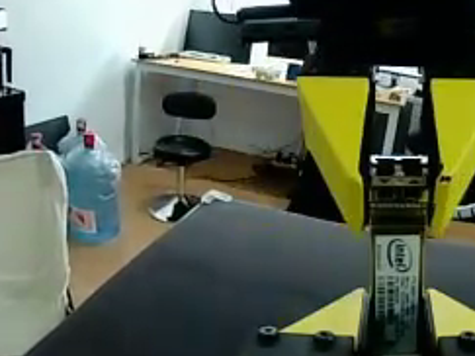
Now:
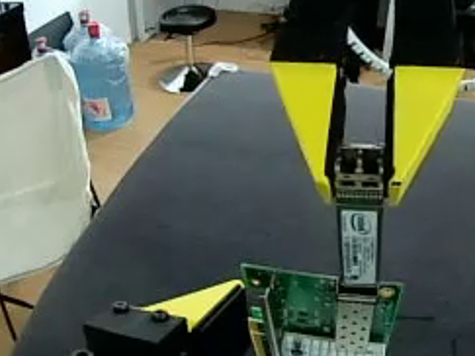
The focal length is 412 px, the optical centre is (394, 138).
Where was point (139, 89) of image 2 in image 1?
[127, 210]
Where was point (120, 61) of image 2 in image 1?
[111, 177]
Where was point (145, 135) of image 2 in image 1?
[129, 252]
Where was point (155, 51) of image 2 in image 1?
[146, 176]
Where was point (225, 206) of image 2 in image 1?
[207, 329]
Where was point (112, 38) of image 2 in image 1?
[106, 152]
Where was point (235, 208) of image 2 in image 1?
[218, 332]
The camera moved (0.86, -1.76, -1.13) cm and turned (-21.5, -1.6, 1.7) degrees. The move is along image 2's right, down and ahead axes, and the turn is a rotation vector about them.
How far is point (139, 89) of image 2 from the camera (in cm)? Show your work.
In image 1: (127, 210)
Lens distortion: too large to triangulate
Estimated depth ≈ 193.0 cm
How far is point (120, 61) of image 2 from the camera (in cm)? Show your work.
In image 1: (111, 177)
Lens distortion: too large to triangulate
Estimated depth ≈ 152.6 cm
